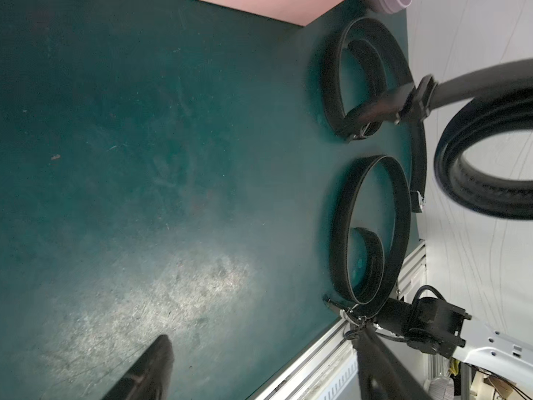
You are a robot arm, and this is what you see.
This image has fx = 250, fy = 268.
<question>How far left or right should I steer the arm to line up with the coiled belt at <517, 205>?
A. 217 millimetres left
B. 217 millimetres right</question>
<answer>B</answer>
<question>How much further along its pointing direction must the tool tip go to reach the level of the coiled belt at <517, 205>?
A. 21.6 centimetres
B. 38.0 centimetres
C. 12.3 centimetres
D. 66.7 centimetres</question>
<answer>C</answer>
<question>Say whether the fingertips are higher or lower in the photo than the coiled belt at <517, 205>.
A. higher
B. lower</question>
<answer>B</answer>
